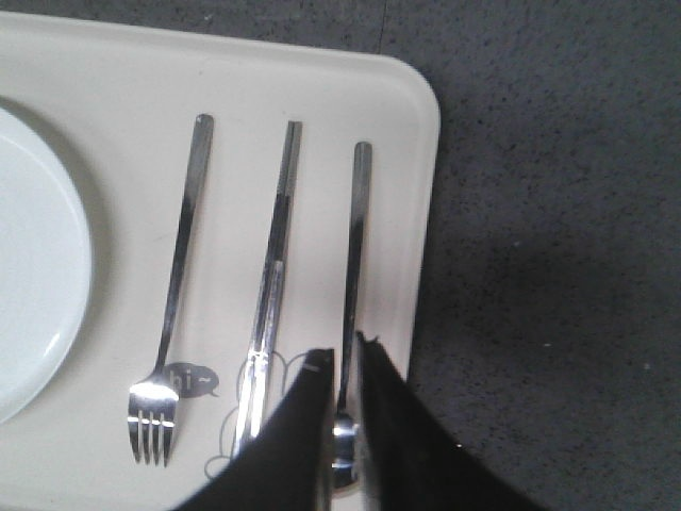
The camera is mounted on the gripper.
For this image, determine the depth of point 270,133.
0.282 m.
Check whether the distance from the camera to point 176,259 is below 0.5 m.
Yes.
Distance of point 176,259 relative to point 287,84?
0.111 m.
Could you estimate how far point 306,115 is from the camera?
0.282 m.
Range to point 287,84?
0.282 m.
